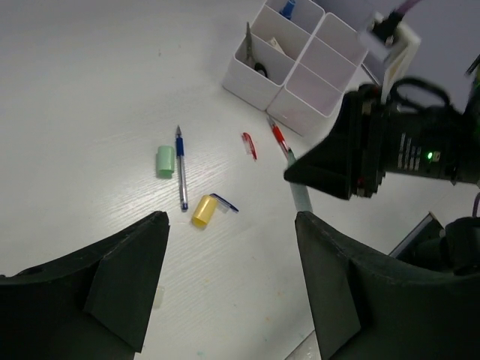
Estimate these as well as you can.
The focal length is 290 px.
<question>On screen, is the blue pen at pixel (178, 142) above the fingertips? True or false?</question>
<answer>True.</answer>
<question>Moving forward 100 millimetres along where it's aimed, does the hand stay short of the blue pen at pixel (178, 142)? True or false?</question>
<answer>True.</answer>
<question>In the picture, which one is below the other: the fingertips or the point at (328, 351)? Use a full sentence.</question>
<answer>In the picture, the point at (328, 351) is below the fingertips.</answer>
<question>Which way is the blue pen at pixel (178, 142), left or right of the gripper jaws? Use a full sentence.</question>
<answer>Relative to my fingers, the blue pen at pixel (178, 142) is on my left.</answer>
